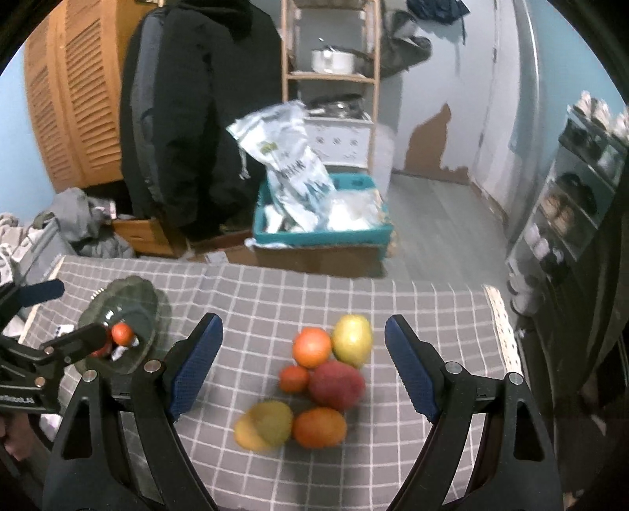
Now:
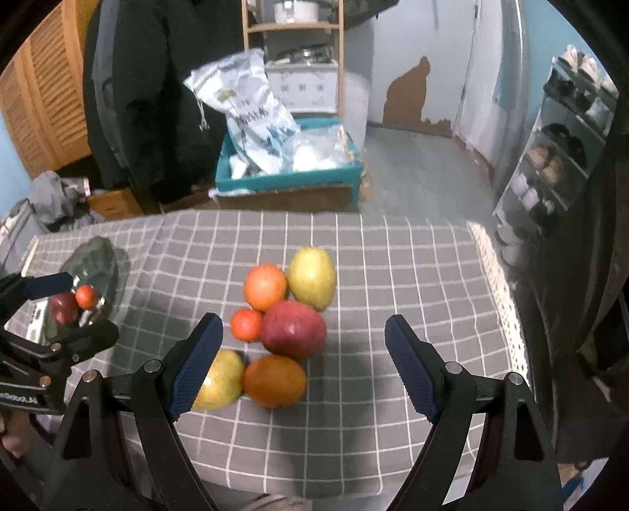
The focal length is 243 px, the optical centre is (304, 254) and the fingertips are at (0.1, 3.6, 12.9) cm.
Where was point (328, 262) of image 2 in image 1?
[368, 328]
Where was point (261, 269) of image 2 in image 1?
[311, 333]
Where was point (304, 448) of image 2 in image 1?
[340, 482]
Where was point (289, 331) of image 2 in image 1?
[332, 385]
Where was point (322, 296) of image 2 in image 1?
[361, 357]
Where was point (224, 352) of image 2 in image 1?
[276, 403]
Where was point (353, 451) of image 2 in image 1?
[380, 484]
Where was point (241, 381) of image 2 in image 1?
[289, 428]
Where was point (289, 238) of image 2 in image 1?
[330, 301]
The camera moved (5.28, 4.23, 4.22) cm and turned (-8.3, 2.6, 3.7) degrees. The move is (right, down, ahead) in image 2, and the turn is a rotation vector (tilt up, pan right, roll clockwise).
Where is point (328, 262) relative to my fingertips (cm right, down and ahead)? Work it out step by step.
In image 1: (368, 328)
Lens distortion: too large to triangulate
Estimated depth ≈ 30.4 cm
Right of the camera = (x - centre x) * depth / focal length = (328 - 304) * 30.4 / 243 = 3.0 cm
Down from the camera = (y - centre y) * depth / focal length = (262 - 254) * 30.4 / 243 = 1.0 cm
Offset = (right, down, depth) - fingertips = (3.0, 1.0, 30.4) - (0.1, 3.6, 12.9) = (2.9, -2.6, 17.5) cm
Would closing now pinch that exact spot? no
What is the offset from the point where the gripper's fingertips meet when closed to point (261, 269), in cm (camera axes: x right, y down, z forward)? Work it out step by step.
In image 1: (311, 333)
Lens distortion: small
With the camera's turn undone = (311, 333) rotated by (8.3, -2.6, -3.7) degrees = (304, 295)
Parallax in x = 304 - 261 = 43 px
Pixels from centre = 304 - 304 = 0 px
Depth = (focal length * move right - pixels from centre * move ahead) / parallax = (243 * 5.28 - 0 * 4.22) / 43 = (1283.04 - 0) / 43 = 1283.04 / 43 = 29.8 cm
Right of the camera = (x - centre x) * depth / focal length = (261 - 304) * 29.8 / 243 = -5.3 cm
Down from the camera = (y - centre y) * depth / focal length = (269 - 254) * 29.8 / 243 = 1.8 cm
Offset = (right, down, depth) - fingertips = (-5.3, 1.8, 29.8) - (0.1, 3.6, 12.9) = (-5.4, -1.8, 16.9) cm
Would closing now pinch that exact spot? no
